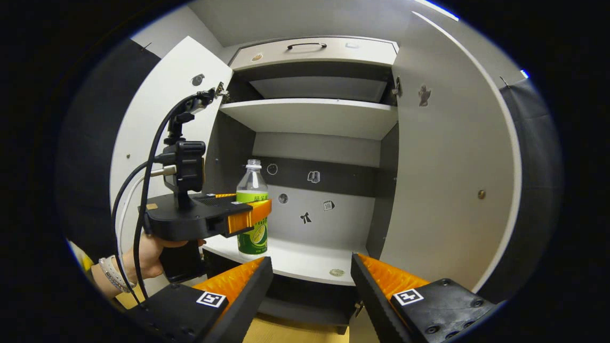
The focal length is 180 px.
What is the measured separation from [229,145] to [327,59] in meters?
0.41

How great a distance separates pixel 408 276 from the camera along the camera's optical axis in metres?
0.08

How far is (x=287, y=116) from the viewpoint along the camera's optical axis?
0.46 metres

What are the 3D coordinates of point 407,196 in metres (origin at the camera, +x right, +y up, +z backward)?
(0.165, -0.043, -0.235)

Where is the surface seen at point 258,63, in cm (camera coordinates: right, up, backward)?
(-13.9, 36.8, -39.8)

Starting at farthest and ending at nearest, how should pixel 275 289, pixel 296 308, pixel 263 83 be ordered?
pixel 263 83, pixel 275 289, pixel 296 308

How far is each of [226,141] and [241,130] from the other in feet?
0.30

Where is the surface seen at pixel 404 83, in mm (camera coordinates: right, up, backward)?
(198, 206, -255)

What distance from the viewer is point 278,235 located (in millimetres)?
569

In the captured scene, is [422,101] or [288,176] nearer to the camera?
[422,101]

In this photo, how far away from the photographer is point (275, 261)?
14.39 inches

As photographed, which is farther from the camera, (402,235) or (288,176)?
(288,176)

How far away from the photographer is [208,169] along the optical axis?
0.42 meters

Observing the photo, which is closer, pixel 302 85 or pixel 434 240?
pixel 434 240

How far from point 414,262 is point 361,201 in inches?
15.25

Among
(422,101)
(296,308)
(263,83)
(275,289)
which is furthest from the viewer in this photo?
(263,83)

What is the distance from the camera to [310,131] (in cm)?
57.3

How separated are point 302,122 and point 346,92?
0.748 ft

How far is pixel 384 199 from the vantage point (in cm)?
41.0

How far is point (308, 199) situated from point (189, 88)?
523 millimetres

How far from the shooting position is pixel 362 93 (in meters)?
0.53

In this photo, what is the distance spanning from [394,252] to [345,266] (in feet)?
0.65

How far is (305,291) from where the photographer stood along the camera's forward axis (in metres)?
0.47
